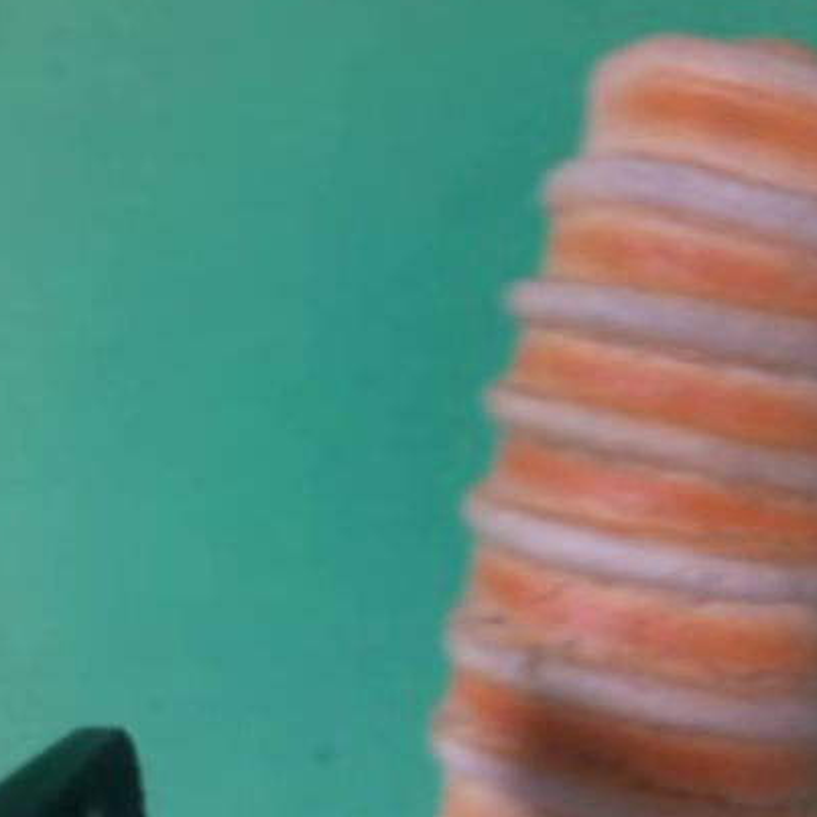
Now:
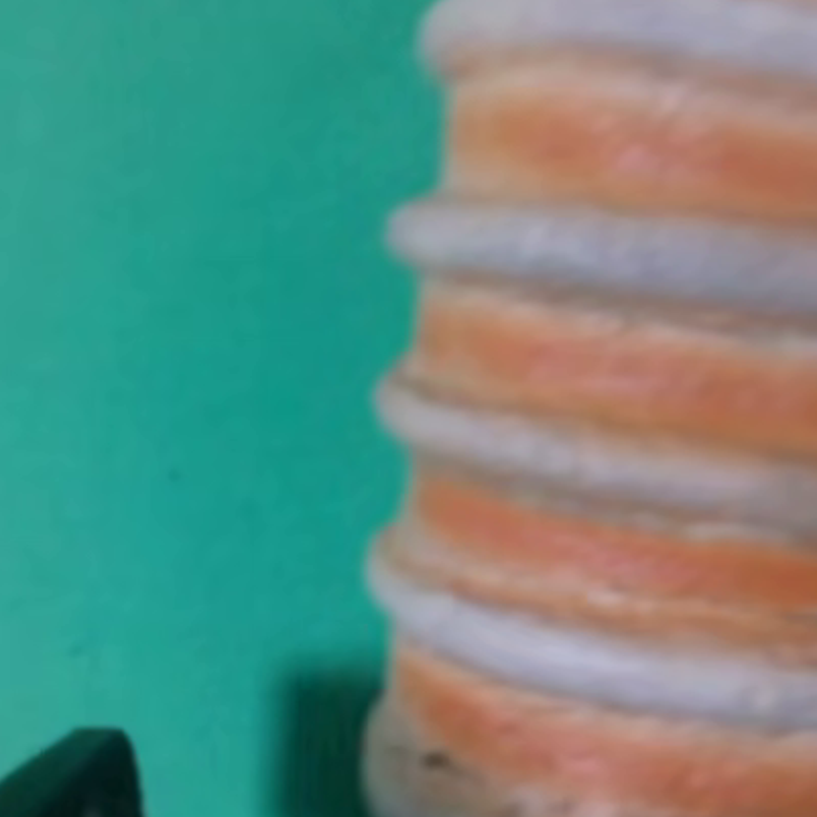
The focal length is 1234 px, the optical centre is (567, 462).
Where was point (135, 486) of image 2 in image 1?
[311, 455]
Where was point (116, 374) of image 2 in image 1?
[308, 381]
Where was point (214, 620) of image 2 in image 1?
[353, 549]
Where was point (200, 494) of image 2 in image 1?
[353, 464]
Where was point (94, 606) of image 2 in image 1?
[274, 533]
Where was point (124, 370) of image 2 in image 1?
[314, 379]
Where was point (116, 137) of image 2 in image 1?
[327, 230]
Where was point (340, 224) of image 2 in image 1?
[464, 296]
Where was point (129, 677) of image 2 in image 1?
[291, 584]
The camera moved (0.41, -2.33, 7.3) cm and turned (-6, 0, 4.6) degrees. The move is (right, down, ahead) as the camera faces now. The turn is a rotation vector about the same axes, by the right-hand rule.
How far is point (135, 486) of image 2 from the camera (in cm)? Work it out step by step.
In image 1: (311, 455)
Lens distortion: small
With the camera's turn undone = (311, 455) rotated by (6, 0, -4.6) degrees = (305, 346)
Parallax in x = 305 - 135 = 170 px
Pixels from centre = 305 - 567 = -262 px
Depth = (focal length · move right - pixels from centre · move ahead) / parallax = (1234 · 0.41 - (-262) · 7.3) / 170 = (505.94 - (-1912.6)) / 170 = 2418.54 / 170 = 14.2 cm
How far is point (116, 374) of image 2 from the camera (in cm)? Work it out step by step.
In image 1: (308, 381)
Lens distortion: small
With the camera's turn undone = (308, 381) rotated by (6, 0, -4.6) degrees = (294, 271)
Parallax in x = 294 - 116 = 178 px
Pixels from centre = 294 - 567 = -273 px
Depth = (focal length · move right - pixels from centre · move ahead) / parallax = (1234 · 0.41 - (-273) · 7.3) / 178 = (505.94 - (-1992.9)) / 178 = 2498.84 / 178 = 14.0 cm
